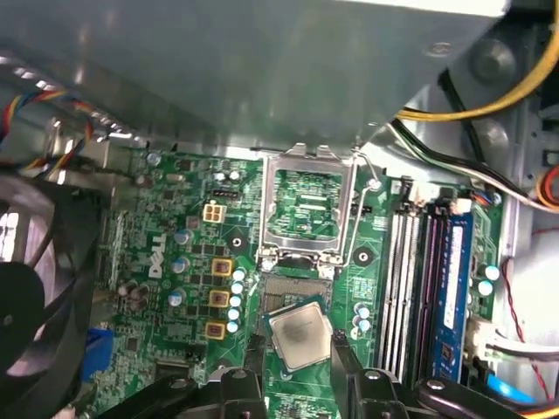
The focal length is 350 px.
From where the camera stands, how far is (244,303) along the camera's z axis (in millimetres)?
205

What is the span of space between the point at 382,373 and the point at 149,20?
121 millimetres

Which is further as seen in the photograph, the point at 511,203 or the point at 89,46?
the point at 511,203

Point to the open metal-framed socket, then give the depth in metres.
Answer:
[291,287], 0.203 metres

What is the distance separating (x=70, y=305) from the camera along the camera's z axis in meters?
0.15

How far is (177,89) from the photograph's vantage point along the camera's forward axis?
0.13 meters

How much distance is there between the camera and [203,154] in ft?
0.71

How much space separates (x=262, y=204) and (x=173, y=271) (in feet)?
0.23

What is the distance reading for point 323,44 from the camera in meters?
0.08

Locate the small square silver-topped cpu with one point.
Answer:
[300, 331]

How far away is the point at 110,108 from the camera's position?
0.16 m

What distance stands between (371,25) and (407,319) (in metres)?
0.17

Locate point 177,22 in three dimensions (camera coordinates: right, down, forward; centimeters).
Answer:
(-2.4, -4.5, 8.1)

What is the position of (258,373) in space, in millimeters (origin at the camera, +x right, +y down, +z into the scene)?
(-7, 52, 112)

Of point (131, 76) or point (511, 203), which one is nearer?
point (131, 76)

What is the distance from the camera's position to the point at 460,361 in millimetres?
170

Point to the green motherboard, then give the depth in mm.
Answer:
[167,218], 207 mm

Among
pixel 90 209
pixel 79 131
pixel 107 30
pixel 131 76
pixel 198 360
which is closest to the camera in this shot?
pixel 107 30

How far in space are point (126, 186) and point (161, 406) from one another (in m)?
0.13

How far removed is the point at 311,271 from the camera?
20.5 cm
